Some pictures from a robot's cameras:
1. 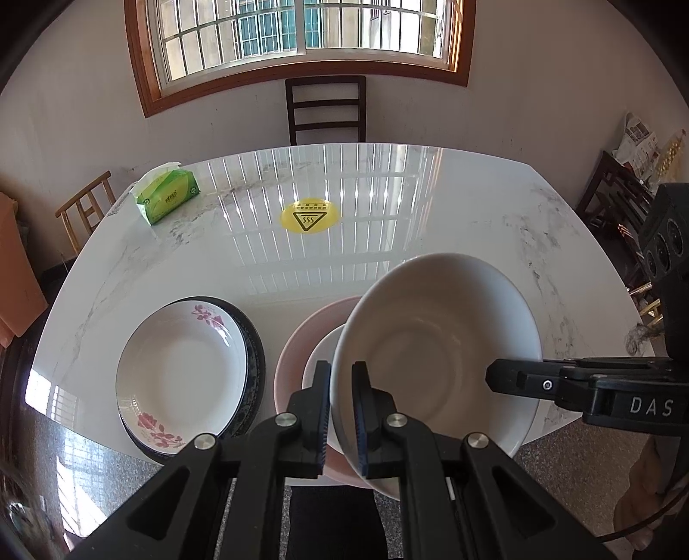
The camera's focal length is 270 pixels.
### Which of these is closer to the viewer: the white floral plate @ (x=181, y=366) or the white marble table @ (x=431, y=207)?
the white floral plate

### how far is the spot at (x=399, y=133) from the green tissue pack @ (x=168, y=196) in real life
about 1089 mm

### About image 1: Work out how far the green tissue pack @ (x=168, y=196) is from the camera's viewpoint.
about 429 mm

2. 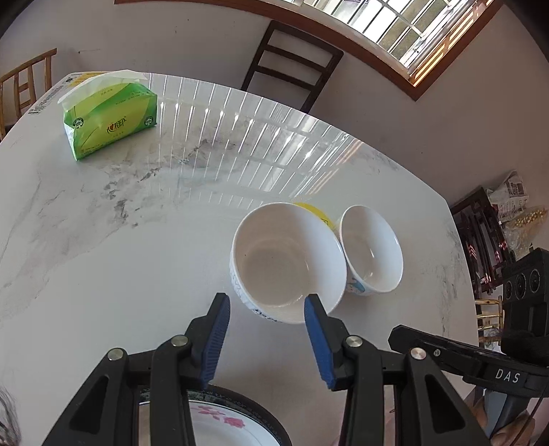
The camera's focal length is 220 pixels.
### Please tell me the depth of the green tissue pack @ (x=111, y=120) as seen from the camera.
about 205 mm

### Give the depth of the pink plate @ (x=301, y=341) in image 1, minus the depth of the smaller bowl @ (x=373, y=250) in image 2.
-96 mm

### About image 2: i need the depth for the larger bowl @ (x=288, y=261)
about 241 mm

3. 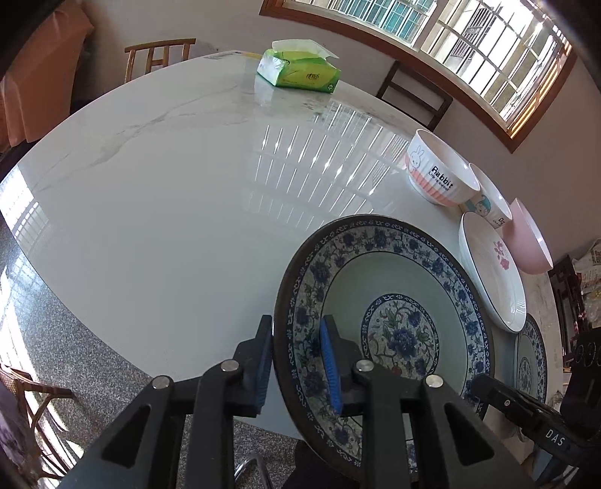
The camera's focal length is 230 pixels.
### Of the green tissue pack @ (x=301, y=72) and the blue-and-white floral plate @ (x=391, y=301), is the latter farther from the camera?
no

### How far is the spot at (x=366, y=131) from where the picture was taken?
about 319 mm

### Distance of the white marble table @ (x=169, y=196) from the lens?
about 155 mm

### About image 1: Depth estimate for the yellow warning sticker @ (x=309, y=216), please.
about 420 mm

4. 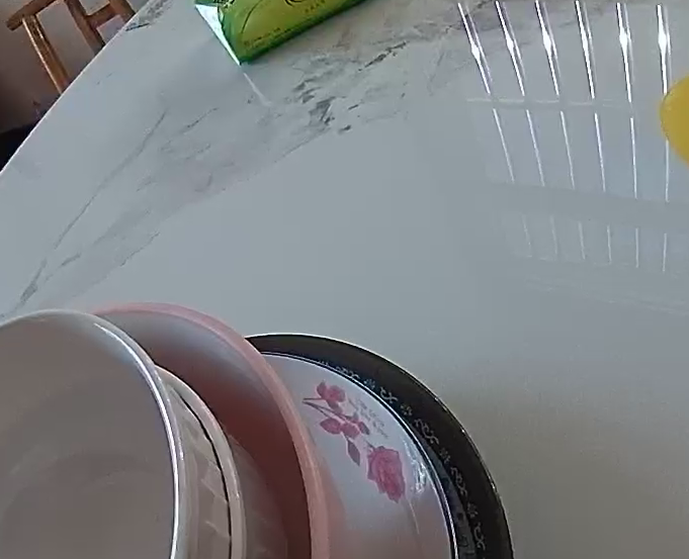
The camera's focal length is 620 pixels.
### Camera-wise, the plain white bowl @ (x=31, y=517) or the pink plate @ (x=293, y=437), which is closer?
the pink plate

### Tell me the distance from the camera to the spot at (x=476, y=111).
about 323 mm

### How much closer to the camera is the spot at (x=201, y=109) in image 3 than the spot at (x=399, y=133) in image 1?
855 mm

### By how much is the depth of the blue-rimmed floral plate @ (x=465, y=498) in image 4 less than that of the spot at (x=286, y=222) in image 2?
60 mm

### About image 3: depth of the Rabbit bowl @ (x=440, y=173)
about 212 mm

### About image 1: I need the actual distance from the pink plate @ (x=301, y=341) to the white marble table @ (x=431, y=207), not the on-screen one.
about 363 mm

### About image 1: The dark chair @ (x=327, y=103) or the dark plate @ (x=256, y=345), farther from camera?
the dark chair

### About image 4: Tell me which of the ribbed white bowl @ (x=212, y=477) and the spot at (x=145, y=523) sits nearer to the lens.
the ribbed white bowl @ (x=212, y=477)

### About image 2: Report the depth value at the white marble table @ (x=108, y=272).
about 170 mm

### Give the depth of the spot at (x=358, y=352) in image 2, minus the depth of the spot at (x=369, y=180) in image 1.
-425 mm

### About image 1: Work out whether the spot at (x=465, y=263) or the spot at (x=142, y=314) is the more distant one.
the spot at (x=142, y=314)

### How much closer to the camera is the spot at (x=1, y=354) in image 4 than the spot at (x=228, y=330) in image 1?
113 mm

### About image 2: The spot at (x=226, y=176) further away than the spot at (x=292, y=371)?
yes

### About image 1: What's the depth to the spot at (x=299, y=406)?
about 89 mm

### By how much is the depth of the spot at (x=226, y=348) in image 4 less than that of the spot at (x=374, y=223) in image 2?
143 mm

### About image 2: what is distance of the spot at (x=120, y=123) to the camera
about 219 mm

